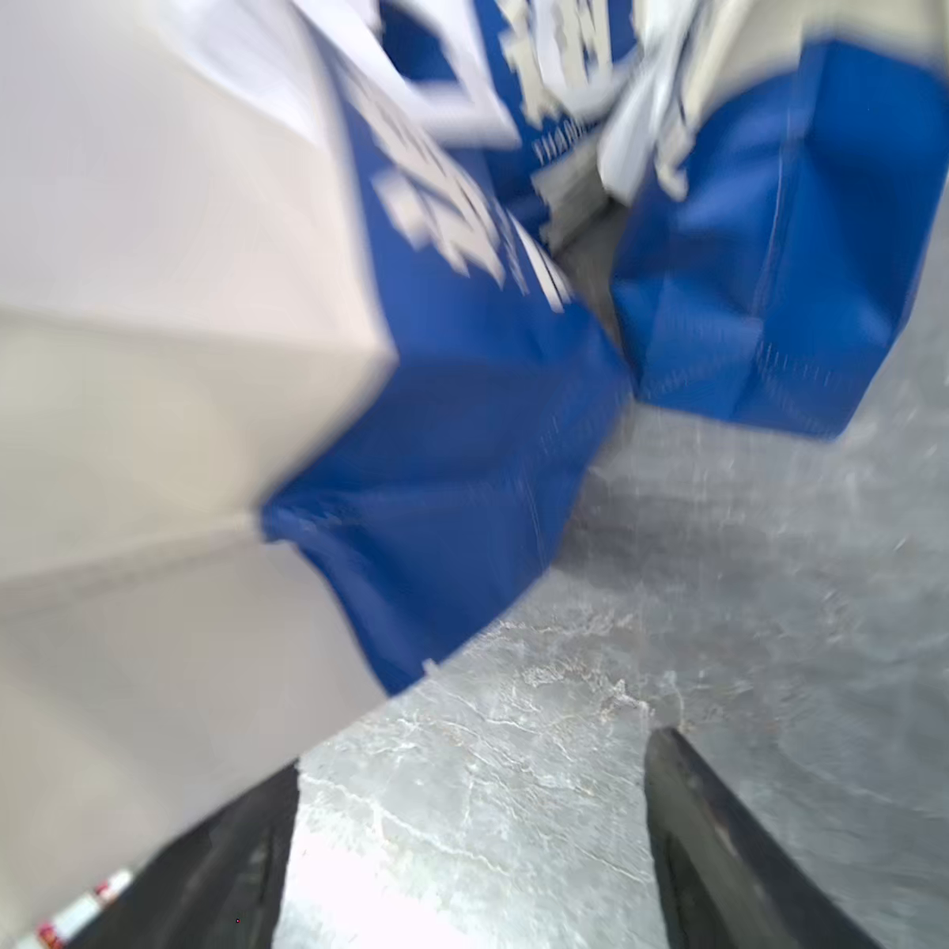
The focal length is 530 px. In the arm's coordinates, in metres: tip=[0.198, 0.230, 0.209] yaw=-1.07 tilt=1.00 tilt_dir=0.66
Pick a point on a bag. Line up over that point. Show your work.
Bag: at (770, 258)
Going straight down, the gripper lands at: (561, 779)
Offset right in the picture ≈ 0.120 m
Offset up in the picture ≈ 0.196 m
Picture right, in the arm's axes = (cos(yaw), sin(yaw)) = (cos(-1.07), sin(-1.07)) = (0.480, -0.877)
Picture up, in the arm's axes = (-sin(yaw), cos(yaw)) = (0.877, 0.480)
Move = offset right · picture right + offset up · picture up = 0.120 · (0.480, -0.877) + 0.196 · (0.877, 0.480) = (0.229, -0.011) m
Goal = tip + move = (0.198, 0.230) + (0.229, -0.011) = (0.427, 0.219) m
Length of the move = √(0.229² + (-0.011)²) = 0.229 m
Lined up already (within 0.02 m)? 0.229 ≥ 0.02, so no
